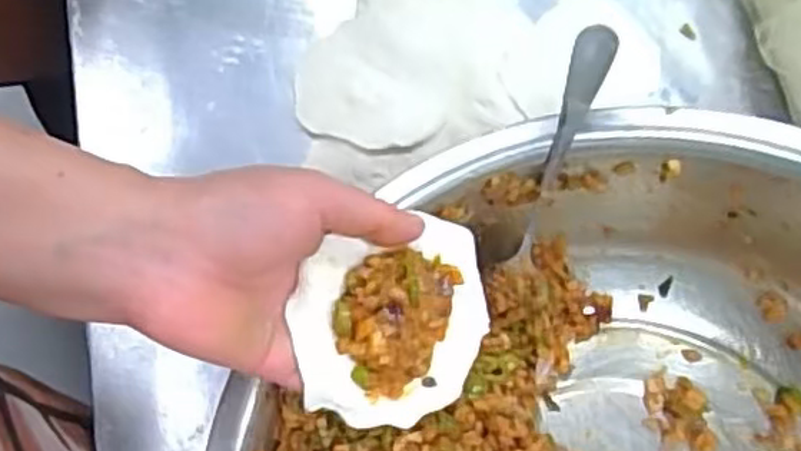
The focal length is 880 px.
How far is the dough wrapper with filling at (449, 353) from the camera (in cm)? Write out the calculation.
Edges: (417, 217), (415, 425)
Physical size ≈ 8.6 cm
Size in pixels = √((417 − 415)² + (425 − 217)²) = 208 px
Distance = focal length × physical size ÷ size in pixels = 880 × 8.6 ÷ 208 = 36.4 cm
